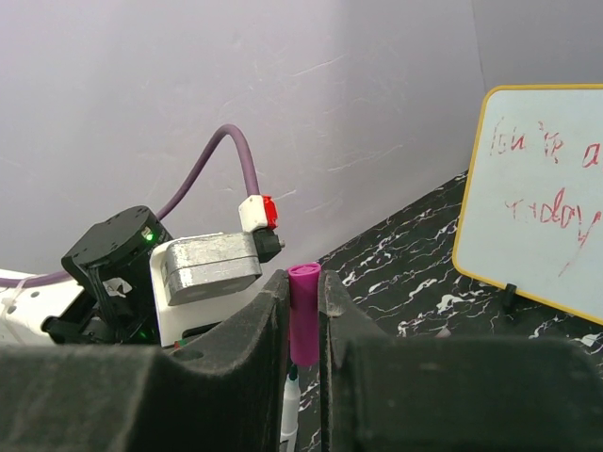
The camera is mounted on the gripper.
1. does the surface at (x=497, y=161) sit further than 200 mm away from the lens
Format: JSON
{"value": true}
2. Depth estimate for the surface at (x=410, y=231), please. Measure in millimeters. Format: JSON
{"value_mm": 767}
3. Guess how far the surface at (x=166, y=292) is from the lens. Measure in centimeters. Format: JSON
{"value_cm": 20.4}
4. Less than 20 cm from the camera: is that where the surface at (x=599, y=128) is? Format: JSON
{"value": false}
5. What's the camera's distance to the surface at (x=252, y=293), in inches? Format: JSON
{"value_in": 8.7}
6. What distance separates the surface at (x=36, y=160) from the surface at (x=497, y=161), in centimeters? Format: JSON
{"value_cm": 66.8}
